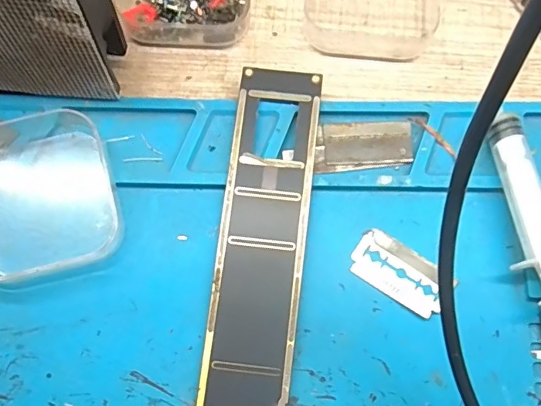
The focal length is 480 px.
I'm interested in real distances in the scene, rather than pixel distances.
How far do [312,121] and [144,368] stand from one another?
126 millimetres

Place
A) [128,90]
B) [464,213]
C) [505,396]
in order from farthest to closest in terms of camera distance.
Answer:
1. [128,90]
2. [464,213]
3. [505,396]

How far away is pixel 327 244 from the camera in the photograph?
0.20 metres

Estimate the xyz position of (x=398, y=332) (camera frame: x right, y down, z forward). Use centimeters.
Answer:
(5.3, 5.4, 19.2)

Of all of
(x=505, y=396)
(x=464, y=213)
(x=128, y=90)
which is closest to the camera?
(x=505, y=396)

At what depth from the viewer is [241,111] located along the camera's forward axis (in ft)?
0.72

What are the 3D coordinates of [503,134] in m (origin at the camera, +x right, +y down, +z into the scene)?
(0.097, -0.027, 0.207)

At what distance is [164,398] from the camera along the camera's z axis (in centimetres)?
18.2

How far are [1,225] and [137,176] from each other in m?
0.06

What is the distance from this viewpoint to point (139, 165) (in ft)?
0.71

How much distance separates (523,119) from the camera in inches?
8.76

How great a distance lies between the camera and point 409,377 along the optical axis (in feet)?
0.61

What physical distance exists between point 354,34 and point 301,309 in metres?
0.14

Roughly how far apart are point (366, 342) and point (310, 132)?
0.303 feet

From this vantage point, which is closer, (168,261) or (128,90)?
(168,261)

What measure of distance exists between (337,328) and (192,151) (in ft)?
0.32

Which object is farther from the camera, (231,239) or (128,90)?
(128,90)

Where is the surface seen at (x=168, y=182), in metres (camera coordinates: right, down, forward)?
(-0.044, -0.008, 0.213)

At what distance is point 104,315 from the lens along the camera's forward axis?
0.19 metres

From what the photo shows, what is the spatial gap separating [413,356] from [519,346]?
0.04 metres

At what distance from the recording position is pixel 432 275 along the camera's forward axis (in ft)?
0.66

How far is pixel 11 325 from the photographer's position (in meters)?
0.19

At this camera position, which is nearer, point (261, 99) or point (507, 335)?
point (507, 335)
